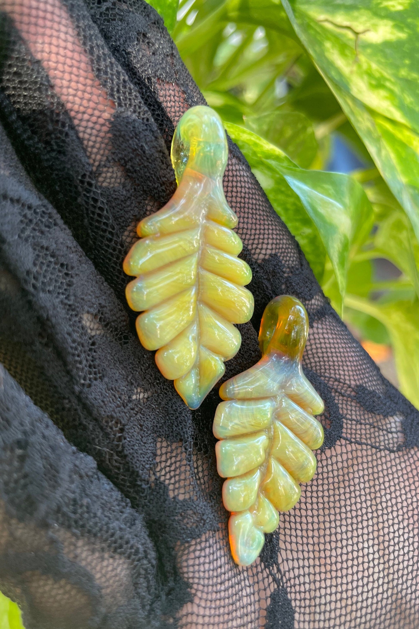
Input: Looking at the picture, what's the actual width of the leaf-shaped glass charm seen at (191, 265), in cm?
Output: 2.4 cm
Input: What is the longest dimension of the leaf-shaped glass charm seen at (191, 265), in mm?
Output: 58 mm
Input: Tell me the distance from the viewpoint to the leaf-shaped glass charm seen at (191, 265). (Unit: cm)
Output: 13.6 cm
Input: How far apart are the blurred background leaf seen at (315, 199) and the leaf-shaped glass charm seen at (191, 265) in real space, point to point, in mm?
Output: 40 mm
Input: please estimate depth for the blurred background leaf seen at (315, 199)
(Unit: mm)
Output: 159 mm
